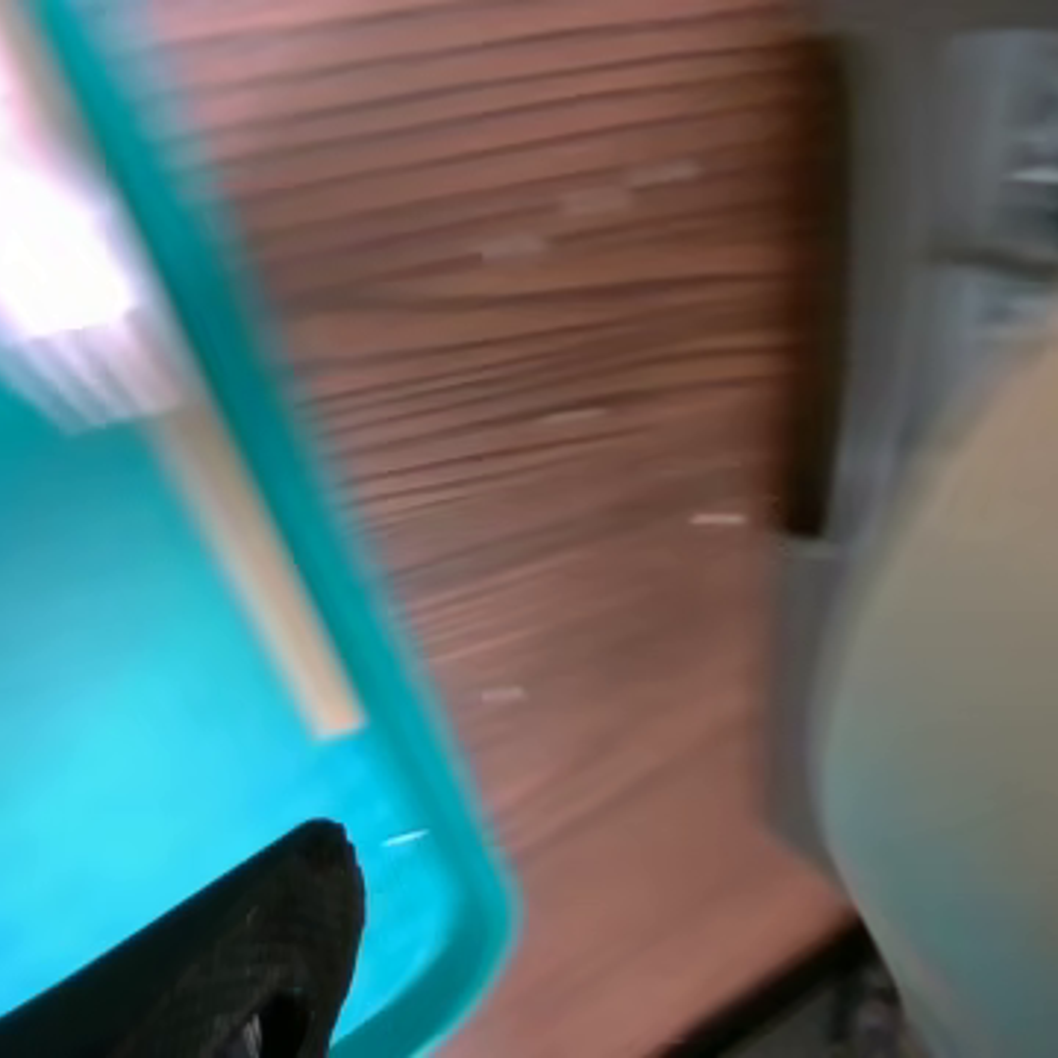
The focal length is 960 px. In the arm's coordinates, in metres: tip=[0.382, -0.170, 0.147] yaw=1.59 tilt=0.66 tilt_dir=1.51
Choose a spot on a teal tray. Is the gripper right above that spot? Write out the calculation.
Teal tray: at (27, 750)
Spot straight below the gripper: (243, 431)
Gap right in the image ≈ -0.054 m
Gap up in the image ≈ -0.063 m
Image right, in the arm's axes = (cos(yaw), sin(yaw)) = (cos(1.59), sin(1.59)) = (-0.019, 1.000)
Image up, in the arm's axes = (-sin(yaw), cos(yaw)) = (-1.000, -0.019)
Move = gap right × image right + gap up × image up = -0.054 × (-0.019, 1.000) + (-0.063) × (-1.000, -0.019) = (0.064, -0.053) m
New position = tip + move = (0.382, -0.170) + (0.064, -0.053) = (0.446, -0.223) m
Length of the move = √(0.064² + (-0.053)²) = 0.083 m
Lined up (within 0.02 m)? 0.083 ≥ 0.02, so no
